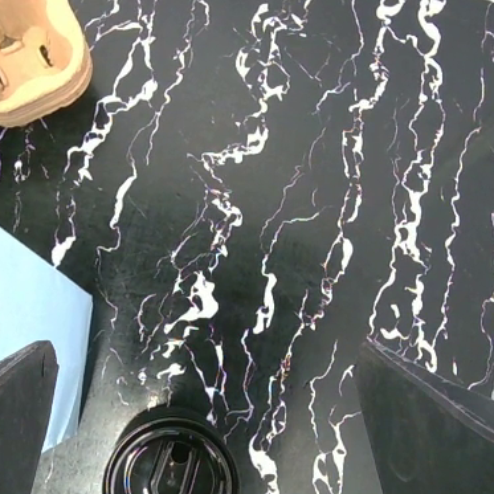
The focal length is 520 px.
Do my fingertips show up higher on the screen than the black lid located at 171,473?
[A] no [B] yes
[B]
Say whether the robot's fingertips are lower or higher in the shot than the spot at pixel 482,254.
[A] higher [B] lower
[B]
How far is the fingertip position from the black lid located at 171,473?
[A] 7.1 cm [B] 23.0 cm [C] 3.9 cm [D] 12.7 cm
[B]
